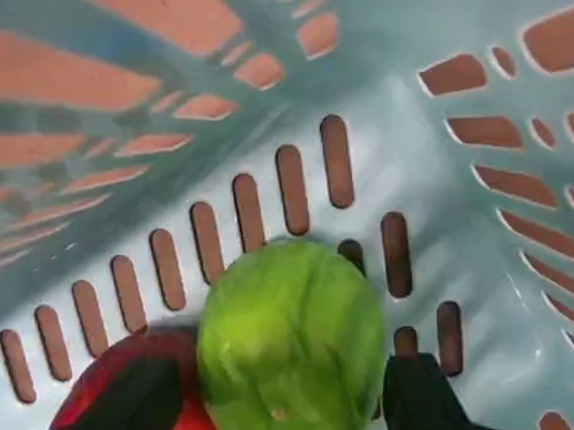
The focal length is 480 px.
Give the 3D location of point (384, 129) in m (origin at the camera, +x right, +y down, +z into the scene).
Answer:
(0.039, -0.034, 0.190)

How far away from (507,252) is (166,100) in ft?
0.484

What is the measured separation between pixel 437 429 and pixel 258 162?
127mm

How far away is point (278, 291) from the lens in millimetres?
146

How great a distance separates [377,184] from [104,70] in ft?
0.437

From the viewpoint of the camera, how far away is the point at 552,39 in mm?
83

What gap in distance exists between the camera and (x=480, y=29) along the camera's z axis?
0.334 ft

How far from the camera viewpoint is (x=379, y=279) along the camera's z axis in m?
0.204

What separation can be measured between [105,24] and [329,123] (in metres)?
0.132

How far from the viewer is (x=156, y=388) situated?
0.121m

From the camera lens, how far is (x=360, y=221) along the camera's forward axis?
0.199m

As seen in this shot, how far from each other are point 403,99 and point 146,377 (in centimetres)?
13.4

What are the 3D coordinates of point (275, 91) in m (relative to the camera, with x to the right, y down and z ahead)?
(-0.004, -0.047, 0.184)

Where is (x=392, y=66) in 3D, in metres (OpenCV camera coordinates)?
(0.039, -0.056, 0.176)

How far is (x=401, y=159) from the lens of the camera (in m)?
0.192

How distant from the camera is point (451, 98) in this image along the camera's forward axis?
0.150 metres

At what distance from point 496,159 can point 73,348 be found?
0.196m

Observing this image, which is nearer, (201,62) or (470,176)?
(201,62)

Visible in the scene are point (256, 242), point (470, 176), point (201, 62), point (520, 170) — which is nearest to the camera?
point (201, 62)

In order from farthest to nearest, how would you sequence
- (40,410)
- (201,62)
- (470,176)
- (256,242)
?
(40,410) → (256,242) → (470,176) → (201,62)

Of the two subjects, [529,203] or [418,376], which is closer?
[418,376]

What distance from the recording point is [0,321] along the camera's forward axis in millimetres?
223
